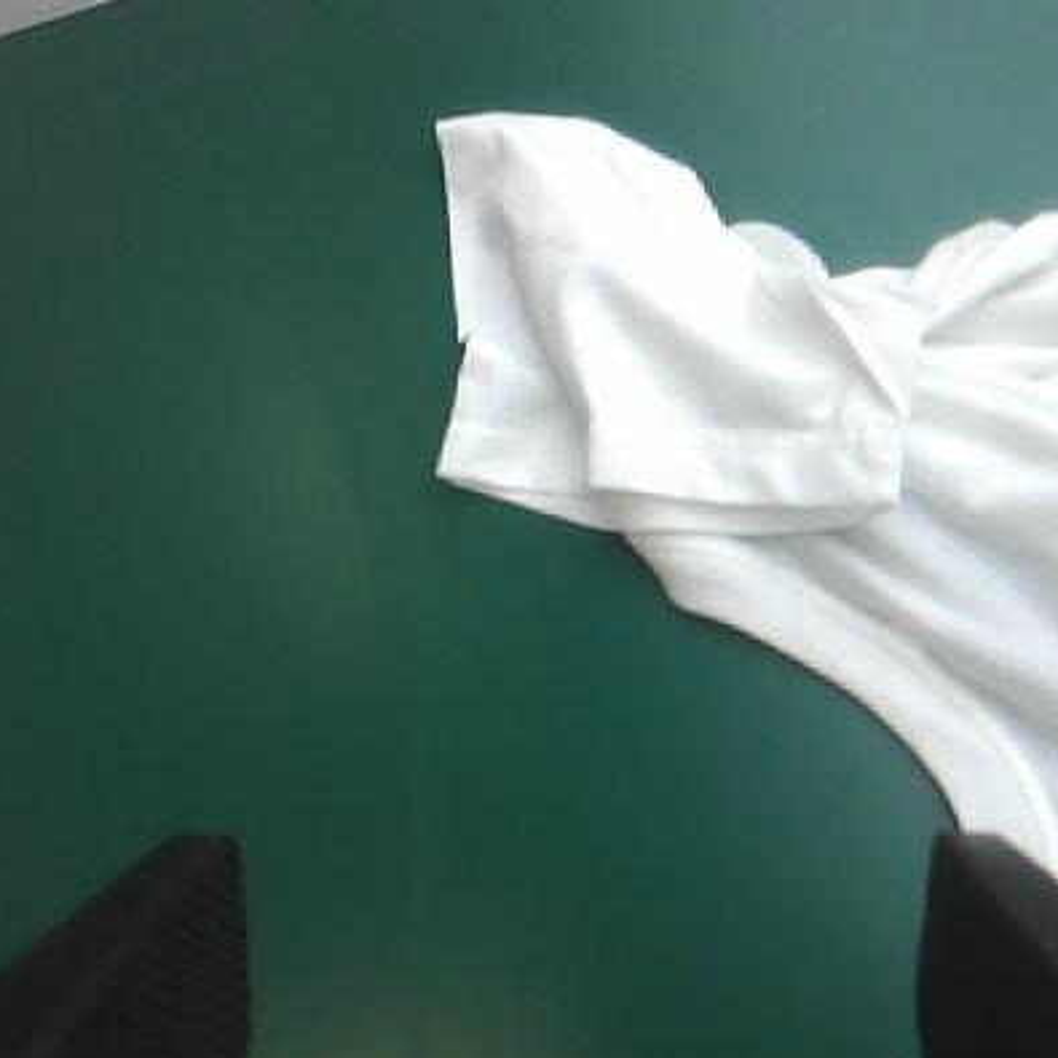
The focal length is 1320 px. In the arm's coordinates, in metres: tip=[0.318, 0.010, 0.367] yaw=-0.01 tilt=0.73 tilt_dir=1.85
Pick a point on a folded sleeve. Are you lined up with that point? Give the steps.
Folded sleeve: at (670, 333)
Going straight down, the gripper lands at: (837, 990)
Gap right in the image ≈ -0.035 m
Gap up in the image ≈ 0.213 m
Image right, in the arm's axes = (cos(yaw), sin(yaw)) = (cos(-0.01), sin(-0.01)) = (1.000, -0.010)
Image up, in the arm's axes = (-sin(yaw), cos(yaw)) = (0.010, 1.000)
Move = gap right × image right + gap up × image up = -0.035 × (1.000, -0.010) + 0.213 × (0.010, 1.000) = (-0.033, 0.213) m
New position = tip + move = (0.318, 0.010) + (-0.033, 0.213) = (0.285, 0.223) m
Length of the move = √((-0.033)² + 0.213²) = 0.216 m
Lined up (within 0.02 m)? 0.216 ≥ 0.02, so no
